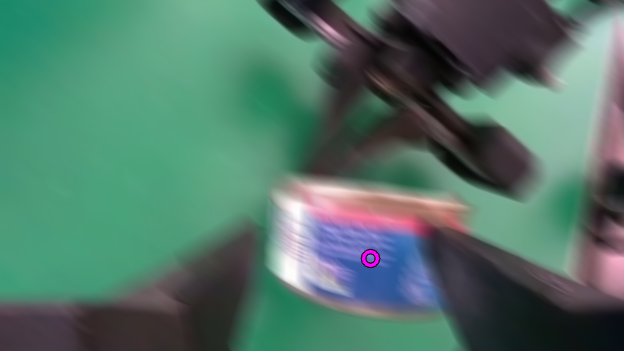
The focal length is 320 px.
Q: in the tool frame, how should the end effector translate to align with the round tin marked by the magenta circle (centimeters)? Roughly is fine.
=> 1 centimeter right; 1 centimeter down
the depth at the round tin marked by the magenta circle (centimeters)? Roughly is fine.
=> 11 centimeters
